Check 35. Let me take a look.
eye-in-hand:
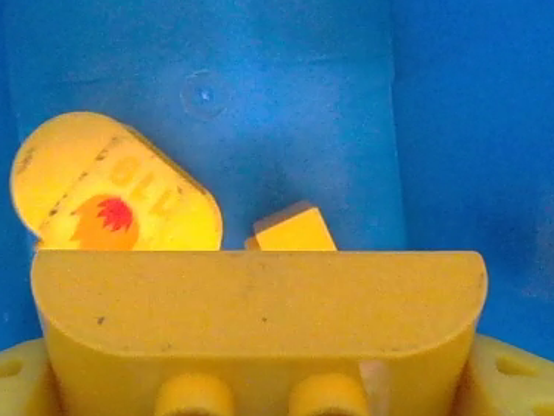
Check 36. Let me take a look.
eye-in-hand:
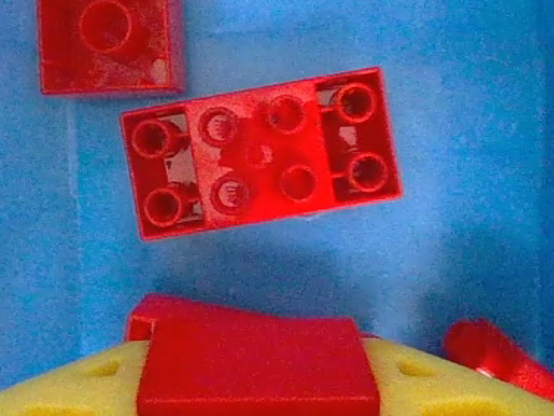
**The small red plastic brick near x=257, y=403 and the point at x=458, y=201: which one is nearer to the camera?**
The small red plastic brick near x=257, y=403.

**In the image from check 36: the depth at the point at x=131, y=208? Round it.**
6 inches.

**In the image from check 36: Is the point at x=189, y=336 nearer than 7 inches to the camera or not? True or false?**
True.

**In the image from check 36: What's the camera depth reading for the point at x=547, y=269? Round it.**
6 inches.

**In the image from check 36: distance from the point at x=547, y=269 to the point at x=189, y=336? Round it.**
4 inches.

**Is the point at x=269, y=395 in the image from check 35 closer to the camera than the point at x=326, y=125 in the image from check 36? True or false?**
True.

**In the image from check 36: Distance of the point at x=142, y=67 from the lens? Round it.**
6 inches.

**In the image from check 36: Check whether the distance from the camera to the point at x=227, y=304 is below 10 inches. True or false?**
True.

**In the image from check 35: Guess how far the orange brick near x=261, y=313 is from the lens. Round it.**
3 inches.

